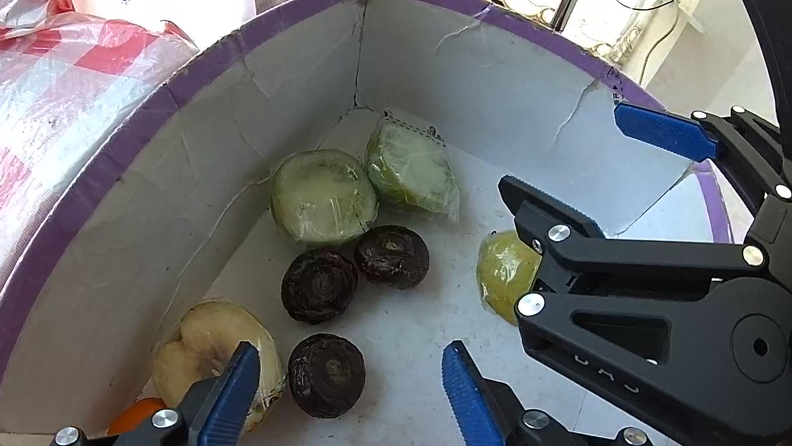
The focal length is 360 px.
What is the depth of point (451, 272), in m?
0.21
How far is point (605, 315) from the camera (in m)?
0.07
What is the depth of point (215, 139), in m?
0.15
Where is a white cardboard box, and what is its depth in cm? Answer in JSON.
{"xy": [76, 246], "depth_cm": 9.8}
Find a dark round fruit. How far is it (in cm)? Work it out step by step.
Pixel: (327, 376)
Endpoints: (326, 333), (326, 419)
Size in the image = 419 − 333 = 86 px
True size ≈ 4.0 cm
Depth = focal length × true size ÷ size in the image = 360 × 4.0 ÷ 86 = 16.7 cm
